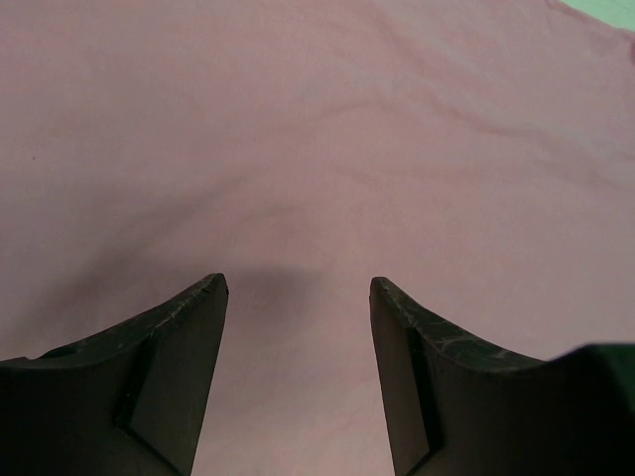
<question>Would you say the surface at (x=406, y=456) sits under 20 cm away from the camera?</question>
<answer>Yes</answer>
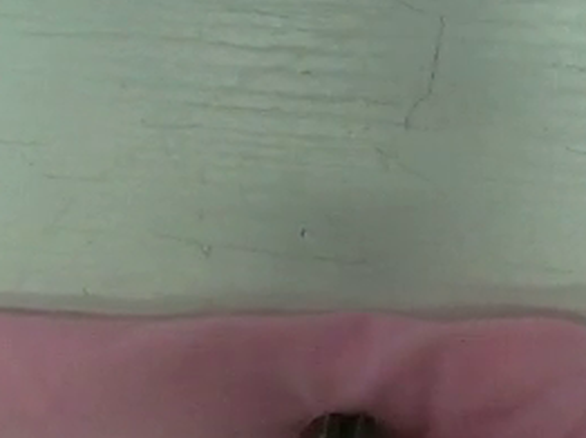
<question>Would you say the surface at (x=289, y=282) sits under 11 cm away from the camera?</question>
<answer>No</answer>
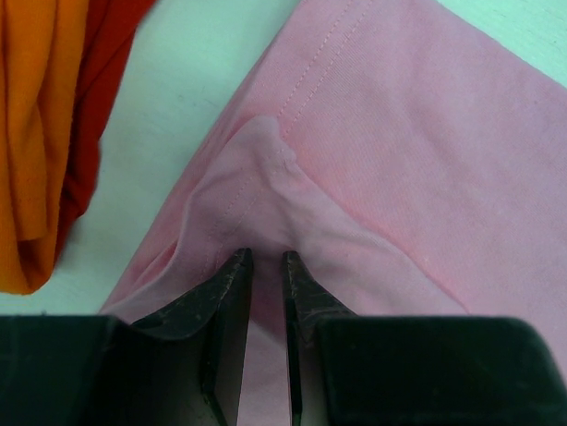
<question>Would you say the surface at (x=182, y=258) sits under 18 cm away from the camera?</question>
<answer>Yes</answer>
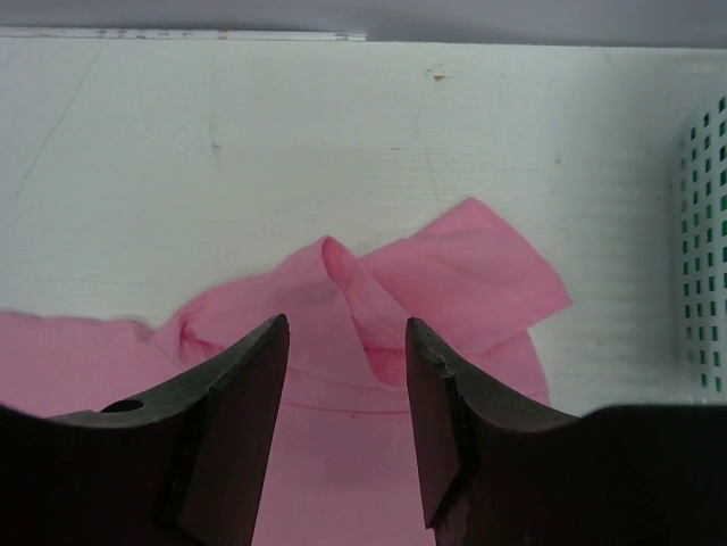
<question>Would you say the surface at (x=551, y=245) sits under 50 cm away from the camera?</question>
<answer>Yes</answer>
